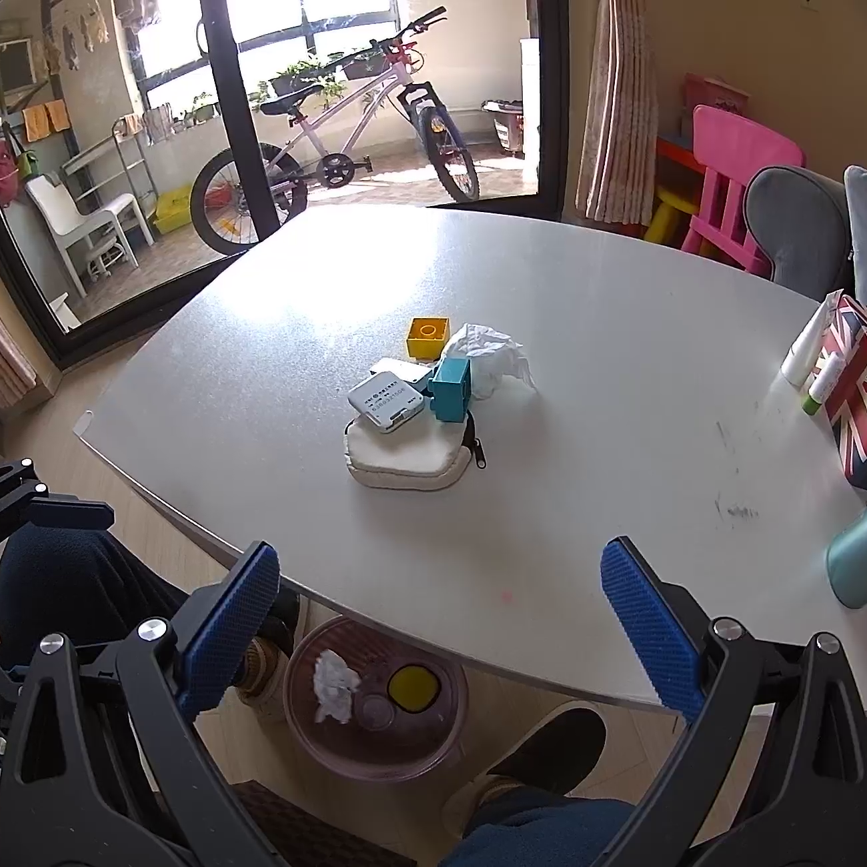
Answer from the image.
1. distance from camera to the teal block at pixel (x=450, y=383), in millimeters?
257 mm
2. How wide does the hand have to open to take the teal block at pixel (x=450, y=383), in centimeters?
2.6 cm
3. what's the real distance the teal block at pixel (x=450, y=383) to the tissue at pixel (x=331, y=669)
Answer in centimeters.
42.1 cm
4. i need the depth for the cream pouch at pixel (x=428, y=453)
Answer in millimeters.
264 mm
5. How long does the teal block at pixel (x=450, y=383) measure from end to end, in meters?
0.042 m
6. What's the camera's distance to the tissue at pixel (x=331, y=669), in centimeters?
45.8 cm
